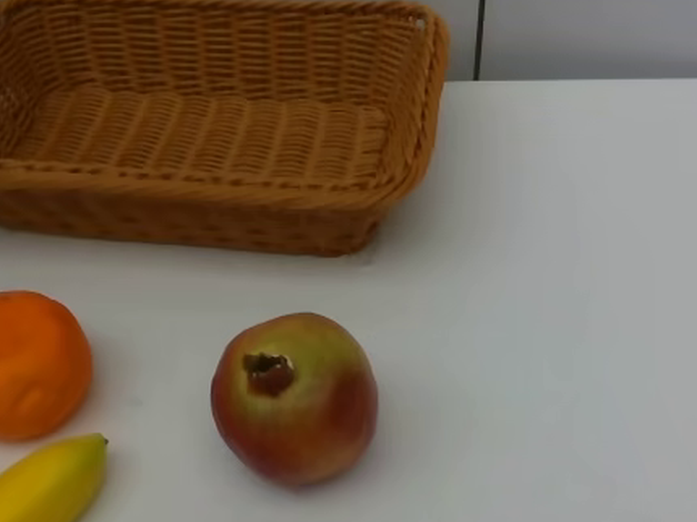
Jaw opening for the red apple?
6.9cm.
How far into the scene is the orange-tan basket, counting from the camera?
64.6cm.
